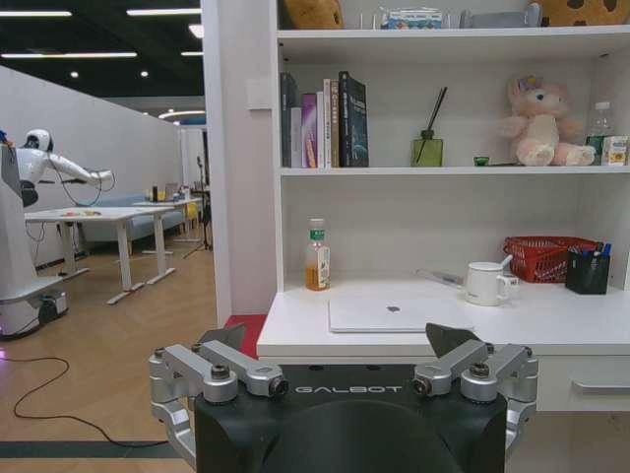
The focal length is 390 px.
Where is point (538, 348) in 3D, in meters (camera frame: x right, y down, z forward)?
(0.437, 0.211, 0.760)

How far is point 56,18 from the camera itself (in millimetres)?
6359

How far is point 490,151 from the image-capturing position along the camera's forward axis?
125.0cm

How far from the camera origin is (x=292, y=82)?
1106 millimetres

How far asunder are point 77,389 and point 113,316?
1.09 meters

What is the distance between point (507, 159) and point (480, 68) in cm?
29.7

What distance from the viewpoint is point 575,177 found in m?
1.26

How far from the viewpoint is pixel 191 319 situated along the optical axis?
295.9 centimetres

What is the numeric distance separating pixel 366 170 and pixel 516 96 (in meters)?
0.55

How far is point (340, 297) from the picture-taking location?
1056 millimetres

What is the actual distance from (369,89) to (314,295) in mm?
667

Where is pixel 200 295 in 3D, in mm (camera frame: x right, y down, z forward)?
(-1073, 489, 3537)

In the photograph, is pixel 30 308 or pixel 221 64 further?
pixel 30 308

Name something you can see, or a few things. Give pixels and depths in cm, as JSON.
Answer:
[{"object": "white mug", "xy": [484, 284], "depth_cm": 96.1}, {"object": "green-capped bottle", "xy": [315, 258], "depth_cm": 108.8}, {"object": "thin silver laptop", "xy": [399, 313], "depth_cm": 89.3}]

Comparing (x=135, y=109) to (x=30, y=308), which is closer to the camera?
(x=30, y=308)

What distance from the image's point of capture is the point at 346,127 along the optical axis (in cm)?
106.2

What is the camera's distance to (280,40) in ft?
3.27

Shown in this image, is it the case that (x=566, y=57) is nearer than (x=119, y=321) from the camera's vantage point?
Yes
